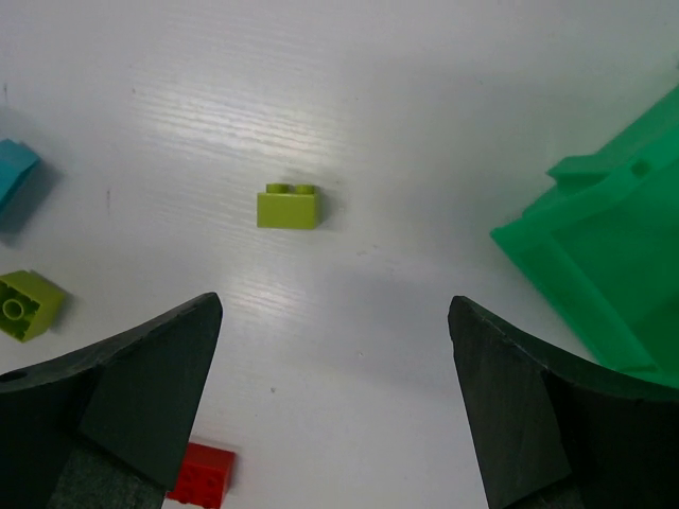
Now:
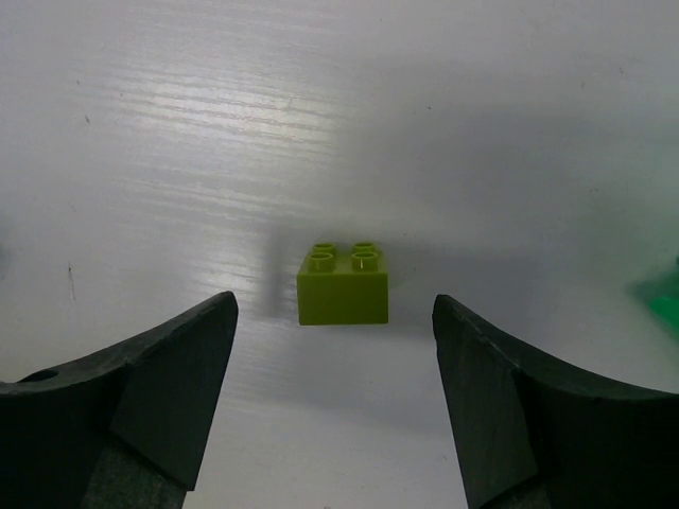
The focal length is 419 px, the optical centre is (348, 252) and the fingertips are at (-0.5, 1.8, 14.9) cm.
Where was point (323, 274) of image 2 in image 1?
[275, 193]
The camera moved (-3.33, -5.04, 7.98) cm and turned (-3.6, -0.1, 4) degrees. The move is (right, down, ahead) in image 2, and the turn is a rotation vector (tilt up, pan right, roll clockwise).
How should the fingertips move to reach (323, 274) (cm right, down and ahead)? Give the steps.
Match in image 1: (275, 193)
Lens distortion: small
Without the rotation = (275, 193) rotated by (3.6, 0.1, -4) degrees = (270, 171)
Parallax in y = 171 - 274 = -103 px
Pixels from centre = 171 - 252 = -81 px
Depth = (focal length * move down - pixels from centre * move ahead) / parallax = (419 * (-5.04) - (-81) * 7.98) / (-103) = (-2111.76 - (-646.38)) / (-103) = -1465.38 / (-103) = 14.2 cm
Right of the camera = (x - centre x) * depth / focal length = (323 - 348) * 14.2 / 419 = -0.8 cm
Down from the camera = (y - centre y) * depth / focal length = (274 - 252) * 14.2 / 419 = 0.7 cm
From the fingertips = (right, down, depth) - fingertips = (-0.8, 0.7, 14.2) - (-0.5, 1.8, 14.9) = (-0.3, -1.1, -0.7) cm
Between the fingers? maybe
